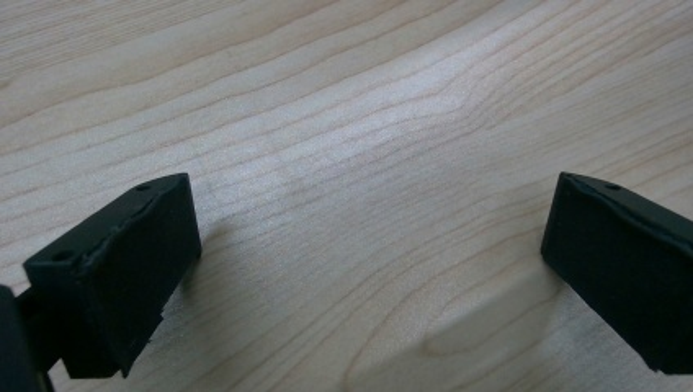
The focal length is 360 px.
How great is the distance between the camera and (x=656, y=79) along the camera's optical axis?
0.391 ft

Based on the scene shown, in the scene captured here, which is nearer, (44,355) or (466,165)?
(44,355)

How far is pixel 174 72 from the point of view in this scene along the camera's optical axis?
11.7 cm

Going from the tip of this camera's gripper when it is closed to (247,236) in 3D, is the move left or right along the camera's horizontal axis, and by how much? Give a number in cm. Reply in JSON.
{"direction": "left", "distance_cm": 3.7}

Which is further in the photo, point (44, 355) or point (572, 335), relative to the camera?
point (572, 335)

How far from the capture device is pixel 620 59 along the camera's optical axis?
0.401ft

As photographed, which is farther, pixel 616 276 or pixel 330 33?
pixel 330 33

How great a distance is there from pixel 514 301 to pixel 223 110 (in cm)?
10.1

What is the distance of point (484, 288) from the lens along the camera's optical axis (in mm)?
92

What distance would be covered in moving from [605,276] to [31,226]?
141 millimetres

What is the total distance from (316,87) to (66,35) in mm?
90

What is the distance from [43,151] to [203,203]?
0.173ft

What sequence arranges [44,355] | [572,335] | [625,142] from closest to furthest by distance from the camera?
[44,355], [572,335], [625,142]

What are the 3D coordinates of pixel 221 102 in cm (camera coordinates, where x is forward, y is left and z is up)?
(11.3, 4.0, 3.0)

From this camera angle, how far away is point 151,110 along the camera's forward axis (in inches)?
4.38

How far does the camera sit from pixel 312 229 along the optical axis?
98mm

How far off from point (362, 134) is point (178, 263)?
6.2cm

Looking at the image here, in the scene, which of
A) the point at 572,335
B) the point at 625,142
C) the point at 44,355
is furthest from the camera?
the point at 625,142

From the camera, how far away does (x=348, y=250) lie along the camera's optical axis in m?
0.096

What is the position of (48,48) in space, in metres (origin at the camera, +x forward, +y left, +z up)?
(0.120, 0.102, 0.051)

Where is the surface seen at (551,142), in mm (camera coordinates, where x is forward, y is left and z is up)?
(109, -63, 17)

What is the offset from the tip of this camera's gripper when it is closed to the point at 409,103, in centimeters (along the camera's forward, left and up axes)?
(0.2, -1.0, 3.2)

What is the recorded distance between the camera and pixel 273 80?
4.58 inches

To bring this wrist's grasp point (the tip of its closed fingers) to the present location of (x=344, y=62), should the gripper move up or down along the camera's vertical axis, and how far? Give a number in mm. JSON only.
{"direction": "up", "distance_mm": 47}

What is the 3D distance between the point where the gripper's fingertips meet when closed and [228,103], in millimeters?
57

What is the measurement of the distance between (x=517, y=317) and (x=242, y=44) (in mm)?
119

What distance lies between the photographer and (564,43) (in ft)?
0.409
